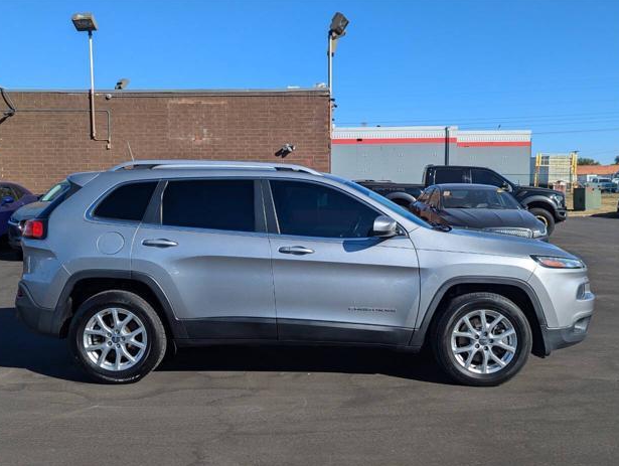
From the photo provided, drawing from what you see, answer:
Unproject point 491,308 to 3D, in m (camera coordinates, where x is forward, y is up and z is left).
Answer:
(4.99, -0.64, -1.55)

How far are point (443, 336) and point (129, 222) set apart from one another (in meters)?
2.86

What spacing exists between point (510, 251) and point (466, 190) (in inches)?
273

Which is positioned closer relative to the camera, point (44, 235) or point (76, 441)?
point (76, 441)

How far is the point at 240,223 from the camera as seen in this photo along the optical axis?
5.06m

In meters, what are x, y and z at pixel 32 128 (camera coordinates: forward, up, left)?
(18.24, 3.25, 8.60)

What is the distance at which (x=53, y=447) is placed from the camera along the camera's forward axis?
392 cm

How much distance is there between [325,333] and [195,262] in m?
1.25

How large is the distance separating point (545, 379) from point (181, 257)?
134 inches

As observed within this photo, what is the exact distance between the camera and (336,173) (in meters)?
34.4

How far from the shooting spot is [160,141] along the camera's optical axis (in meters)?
18.1

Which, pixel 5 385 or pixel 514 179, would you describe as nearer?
pixel 5 385

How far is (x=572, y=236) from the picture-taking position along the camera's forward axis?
18324 mm

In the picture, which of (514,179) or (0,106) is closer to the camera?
(0,106)

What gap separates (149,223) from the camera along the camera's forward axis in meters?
5.08

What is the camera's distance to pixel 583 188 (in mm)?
31027

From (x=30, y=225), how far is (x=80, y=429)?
6.43ft

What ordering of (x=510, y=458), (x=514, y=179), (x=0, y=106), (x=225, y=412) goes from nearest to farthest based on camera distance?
1. (x=510, y=458)
2. (x=225, y=412)
3. (x=0, y=106)
4. (x=514, y=179)

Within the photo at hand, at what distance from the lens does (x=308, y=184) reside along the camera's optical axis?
5.15 metres

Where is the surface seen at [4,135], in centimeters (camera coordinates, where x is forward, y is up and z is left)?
(1822, 303, 947)

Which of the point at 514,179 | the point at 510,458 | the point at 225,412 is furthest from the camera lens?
the point at 514,179

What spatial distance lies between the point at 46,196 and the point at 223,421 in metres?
10.1

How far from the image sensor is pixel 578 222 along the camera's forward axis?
2423 cm
